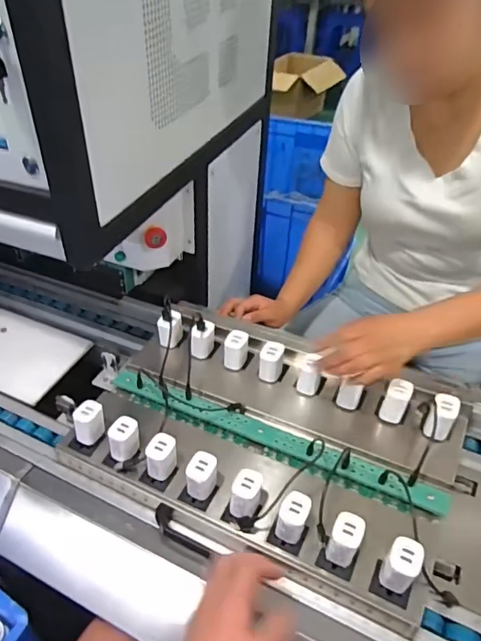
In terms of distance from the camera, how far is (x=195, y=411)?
715 millimetres

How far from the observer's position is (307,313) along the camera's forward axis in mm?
1089

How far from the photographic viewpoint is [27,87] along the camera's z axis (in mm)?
540

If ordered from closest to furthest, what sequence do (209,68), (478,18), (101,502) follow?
(101,502)
(478,18)
(209,68)

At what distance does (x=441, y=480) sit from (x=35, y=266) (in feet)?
2.882

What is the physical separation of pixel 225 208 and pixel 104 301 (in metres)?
0.301

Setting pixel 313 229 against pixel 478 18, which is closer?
pixel 478 18

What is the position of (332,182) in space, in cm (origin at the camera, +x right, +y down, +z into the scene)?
(15.6, -24.2, 97.7)

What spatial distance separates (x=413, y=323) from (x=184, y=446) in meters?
0.333

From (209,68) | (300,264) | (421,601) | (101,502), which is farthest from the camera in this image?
(300,264)

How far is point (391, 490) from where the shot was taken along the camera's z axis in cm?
63.7

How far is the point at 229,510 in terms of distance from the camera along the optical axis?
1.940ft

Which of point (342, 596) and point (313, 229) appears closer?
point (342, 596)

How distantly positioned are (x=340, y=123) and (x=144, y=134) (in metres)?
0.329

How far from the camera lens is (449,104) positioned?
78.0cm

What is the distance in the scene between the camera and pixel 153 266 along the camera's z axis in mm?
956

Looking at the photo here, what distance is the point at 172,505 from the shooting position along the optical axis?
1.982 ft

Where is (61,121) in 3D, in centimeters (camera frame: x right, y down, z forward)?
(-20.5, -22.3, 57.3)

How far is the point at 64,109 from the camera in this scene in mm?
567

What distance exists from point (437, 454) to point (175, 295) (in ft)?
1.936

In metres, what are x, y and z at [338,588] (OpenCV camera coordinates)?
(0.109, 0.302, 0.553)

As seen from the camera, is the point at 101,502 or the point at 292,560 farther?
the point at 101,502

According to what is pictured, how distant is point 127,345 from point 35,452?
11.30 inches
